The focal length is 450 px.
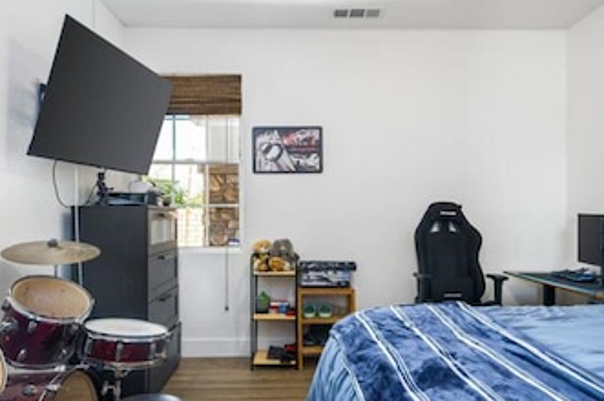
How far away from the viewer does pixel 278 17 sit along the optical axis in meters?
3.76

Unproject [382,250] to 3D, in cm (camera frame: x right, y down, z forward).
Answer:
(70, 45, 394)

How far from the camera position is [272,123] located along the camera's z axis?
13.0 feet

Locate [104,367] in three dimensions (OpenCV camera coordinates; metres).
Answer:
(-0.79, 0.68, 1.81)

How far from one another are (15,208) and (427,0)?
3112mm

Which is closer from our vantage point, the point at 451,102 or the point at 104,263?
the point at 104,263

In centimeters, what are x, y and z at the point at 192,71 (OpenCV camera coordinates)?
(-94, -110, 397)

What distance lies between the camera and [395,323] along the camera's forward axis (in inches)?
74.5

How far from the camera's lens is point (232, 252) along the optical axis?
3.93 m

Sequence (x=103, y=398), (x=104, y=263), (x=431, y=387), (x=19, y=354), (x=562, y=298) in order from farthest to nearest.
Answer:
1. (x=562, y=298)
2. (x=104, y=263)
3. (x=103, y=398)
4. (x=19, y=354)
5. (x=431, y=387)

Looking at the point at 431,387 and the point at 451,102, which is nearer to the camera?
the point at 431,387

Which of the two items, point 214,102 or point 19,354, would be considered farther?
point 214,102

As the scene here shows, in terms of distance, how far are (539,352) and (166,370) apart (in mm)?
2538

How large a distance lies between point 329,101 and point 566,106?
2.11m

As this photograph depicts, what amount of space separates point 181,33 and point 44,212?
2.00 m

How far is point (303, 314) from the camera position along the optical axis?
3662 mm

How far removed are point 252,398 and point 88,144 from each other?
189 cm

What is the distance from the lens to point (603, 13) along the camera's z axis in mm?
3571

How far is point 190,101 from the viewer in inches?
156

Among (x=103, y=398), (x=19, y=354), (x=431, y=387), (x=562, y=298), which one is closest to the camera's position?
(x=431, y=387)

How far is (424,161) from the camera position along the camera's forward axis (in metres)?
3.98

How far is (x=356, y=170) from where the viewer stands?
156 inches

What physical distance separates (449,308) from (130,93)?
225 centimetres
